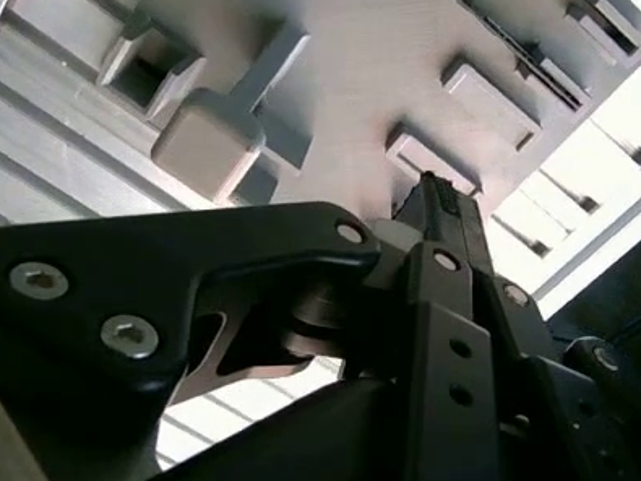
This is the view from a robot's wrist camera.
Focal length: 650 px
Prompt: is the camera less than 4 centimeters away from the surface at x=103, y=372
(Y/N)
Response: N.

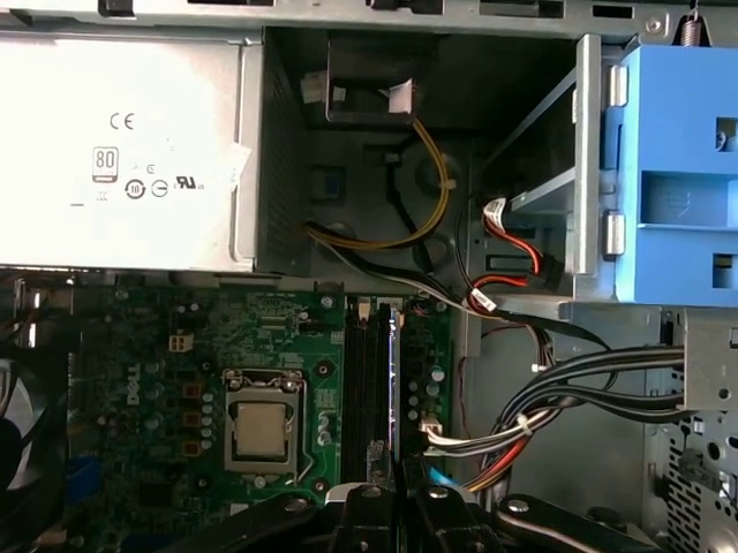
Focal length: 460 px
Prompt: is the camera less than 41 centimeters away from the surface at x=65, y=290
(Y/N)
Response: Y.

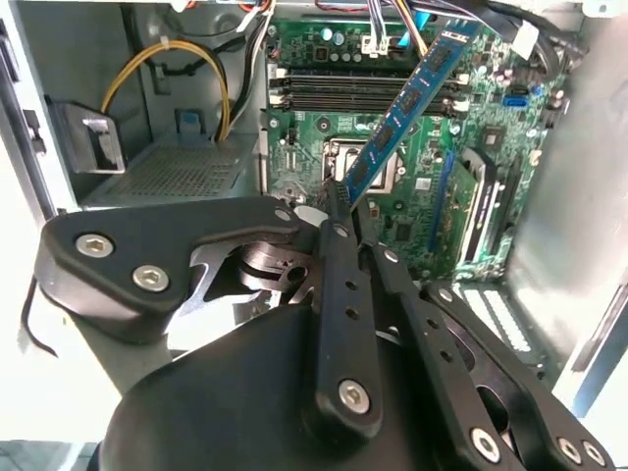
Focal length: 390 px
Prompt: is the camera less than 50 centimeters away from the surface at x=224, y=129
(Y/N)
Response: Y.

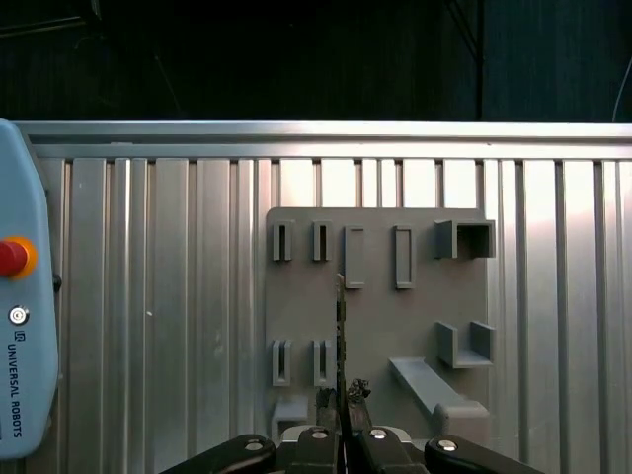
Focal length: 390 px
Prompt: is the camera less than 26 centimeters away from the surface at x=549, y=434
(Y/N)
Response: N.

